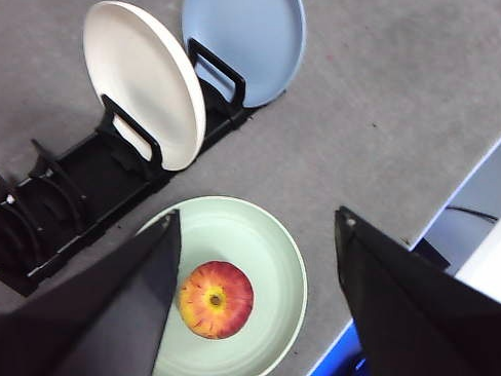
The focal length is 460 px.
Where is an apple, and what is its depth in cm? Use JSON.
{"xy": [217, 299], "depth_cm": 42.9}
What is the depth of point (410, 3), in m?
0.751
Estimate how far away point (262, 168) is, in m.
0.585
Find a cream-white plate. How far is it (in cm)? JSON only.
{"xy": [143, 83], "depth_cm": 55.0}
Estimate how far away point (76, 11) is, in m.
0.737
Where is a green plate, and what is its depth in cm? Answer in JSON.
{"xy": [266, 242], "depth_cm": 52.4}
